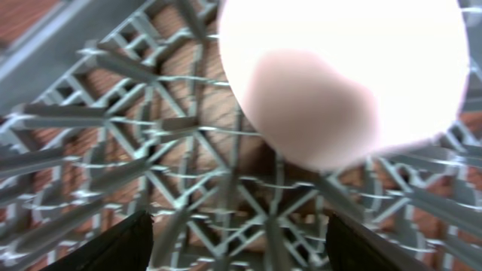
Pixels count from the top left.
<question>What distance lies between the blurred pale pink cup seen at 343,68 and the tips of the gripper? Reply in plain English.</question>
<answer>The distance from the fingertips to the blurred pale pink cup seen at 343,68 is 89 millimetres.</answer>
